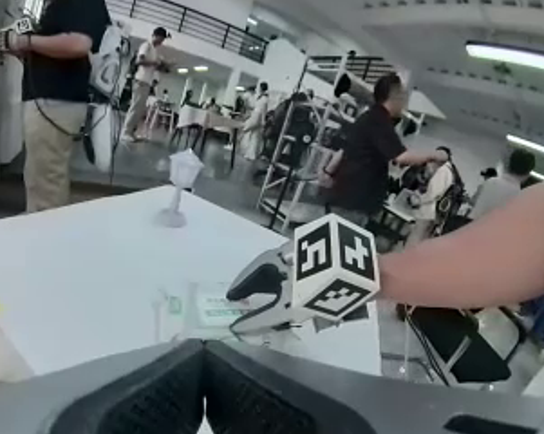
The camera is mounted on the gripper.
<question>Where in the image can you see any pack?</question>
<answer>(196, 311)</answer>
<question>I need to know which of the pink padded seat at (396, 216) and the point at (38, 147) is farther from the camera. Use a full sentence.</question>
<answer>I can't find the pink padded seat in this picture.</answer>
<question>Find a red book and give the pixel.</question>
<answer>I can't spot any red book.</answer>
